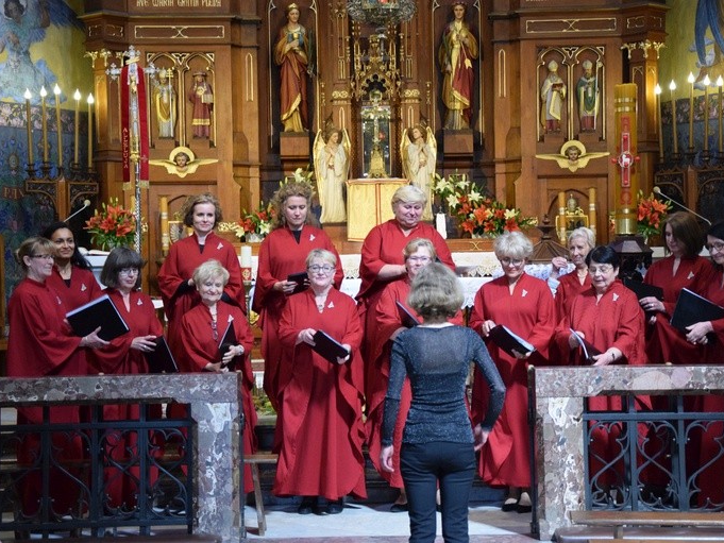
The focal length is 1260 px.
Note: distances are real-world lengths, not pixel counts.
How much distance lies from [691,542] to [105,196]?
25.6 ft

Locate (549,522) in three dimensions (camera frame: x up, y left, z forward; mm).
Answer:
(-1168, -871, 5874)

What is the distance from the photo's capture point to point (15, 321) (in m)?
6.41

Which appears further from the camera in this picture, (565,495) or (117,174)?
(117,174)

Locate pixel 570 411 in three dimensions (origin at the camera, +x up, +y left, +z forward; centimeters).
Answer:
(-65, -97, 587)

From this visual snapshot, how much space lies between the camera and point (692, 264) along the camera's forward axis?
6869mm

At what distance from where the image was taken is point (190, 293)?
7061 mm

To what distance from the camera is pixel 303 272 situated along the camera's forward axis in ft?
22.6

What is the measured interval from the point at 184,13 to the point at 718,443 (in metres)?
7.54

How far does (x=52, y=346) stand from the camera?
6391 millimetres

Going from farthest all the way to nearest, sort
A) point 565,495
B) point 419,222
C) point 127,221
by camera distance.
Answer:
1. point 127,221
2. point 419,222
3. point 565,495

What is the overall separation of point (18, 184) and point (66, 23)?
1.84 m

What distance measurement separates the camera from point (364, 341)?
6961 millimetres

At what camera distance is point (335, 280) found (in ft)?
23.3

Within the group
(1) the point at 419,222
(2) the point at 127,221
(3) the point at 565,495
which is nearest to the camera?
(3) the point at 565,495

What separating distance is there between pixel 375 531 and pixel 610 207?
6.33 m

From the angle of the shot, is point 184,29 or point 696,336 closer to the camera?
point 696,336

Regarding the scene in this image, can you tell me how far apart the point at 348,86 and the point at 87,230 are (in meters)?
2.84

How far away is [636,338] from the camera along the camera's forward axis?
641 cm

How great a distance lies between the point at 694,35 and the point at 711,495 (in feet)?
23.1

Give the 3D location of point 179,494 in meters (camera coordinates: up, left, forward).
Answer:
(-1.22, 1.00, 6.93)

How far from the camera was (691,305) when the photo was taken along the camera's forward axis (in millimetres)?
6320
